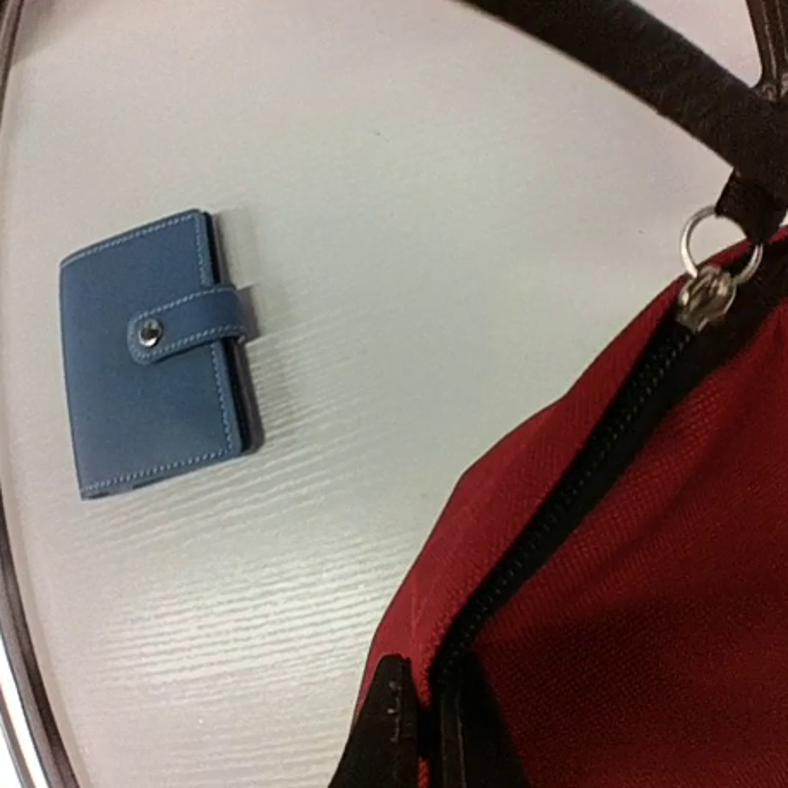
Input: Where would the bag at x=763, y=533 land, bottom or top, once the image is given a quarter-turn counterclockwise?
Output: Top.
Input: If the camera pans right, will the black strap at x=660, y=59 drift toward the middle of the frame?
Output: Yes.
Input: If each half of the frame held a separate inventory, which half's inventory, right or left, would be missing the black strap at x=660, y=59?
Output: Left.
